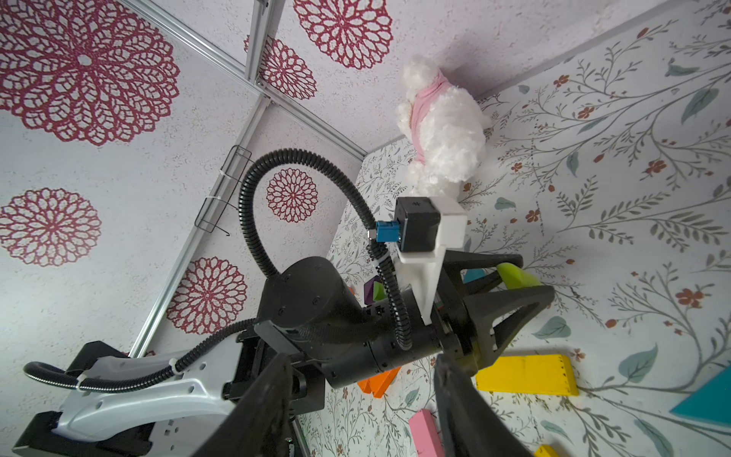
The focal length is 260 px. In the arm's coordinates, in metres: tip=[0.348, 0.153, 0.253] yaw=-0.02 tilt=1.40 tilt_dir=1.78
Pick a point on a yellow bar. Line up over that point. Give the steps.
Yellow bar: pixel (537, 375)
Going straight down, the gripper lands at: (620, 449)
Offset right in the picture ≈ -0.029 m
Offset up in the picture ≈ 0.052 m
Picture right, in the arm's axes = (cos(yaw), sin(yaw)) = (cos(-0.02), sin(-0.02)) = (1.000, -0.020)
Picture up, in the arm's axes = (-sin(yaw), cos(yaw)) = (0.020, 1.000)
Move = offset right × picture right + offset up × picture up = -0.029 × (1.000, -0.020) + 0.052 × (0.020, 1.000) = (-0.028, 0.053) m
Target = tip + move = (0.348, 0.153) + (-0.028, 0.053) = (0.320, 0.206) m
Distance to move = √((-0.028)² + 0.053²) = 0.060 m
Lined up before the move (within 0.02 m)? 0.060 ≥ 0.02, so no
